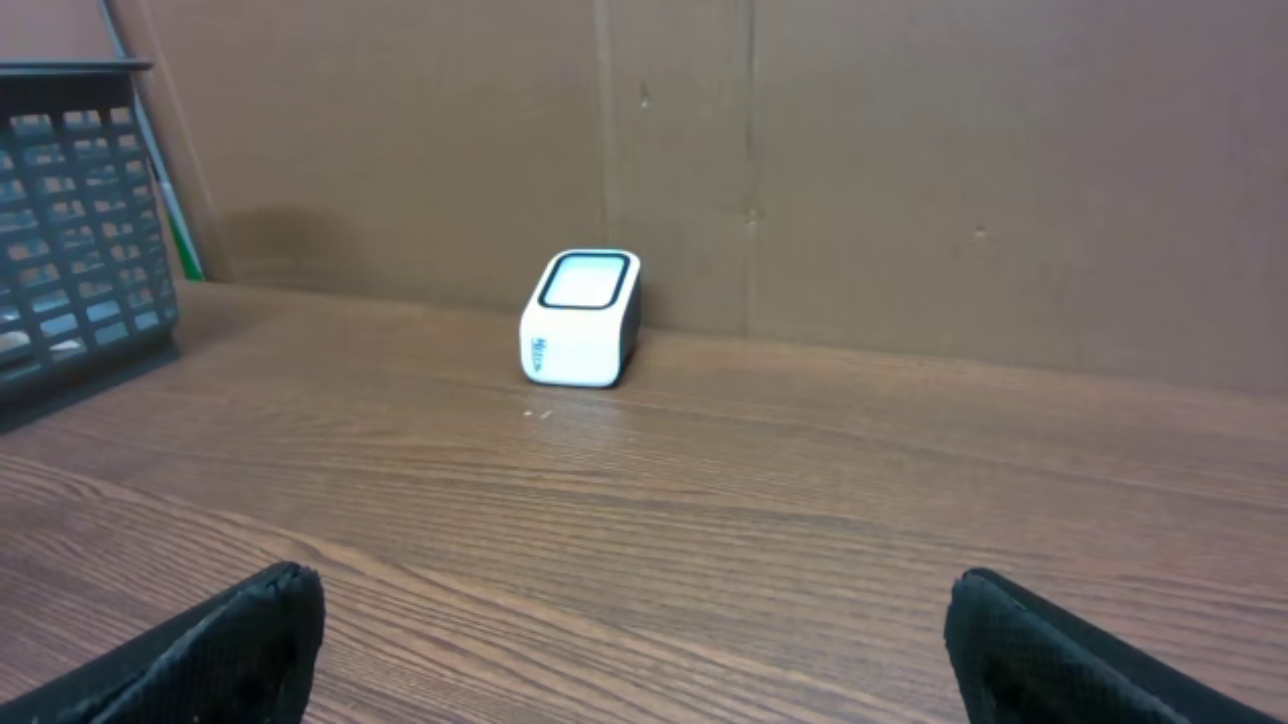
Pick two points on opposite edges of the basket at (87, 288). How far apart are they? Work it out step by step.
Real size ≈ 26.5 cm
Edge pixels: (88, 63), (88, 371)
Apparent size = 371 - 63 = 308 px
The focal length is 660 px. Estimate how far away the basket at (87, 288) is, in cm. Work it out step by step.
Depth = focal length * real size / apparent size = 660 * 26.5 / 308 = 56.8 cm
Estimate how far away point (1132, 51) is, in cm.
45.5
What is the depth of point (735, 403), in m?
0.532
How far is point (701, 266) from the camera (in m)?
0.645
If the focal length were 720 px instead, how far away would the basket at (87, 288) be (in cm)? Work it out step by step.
Depth = focal length * real size / apparent size = 720 * 26.5 / 308 = 61.9 cm
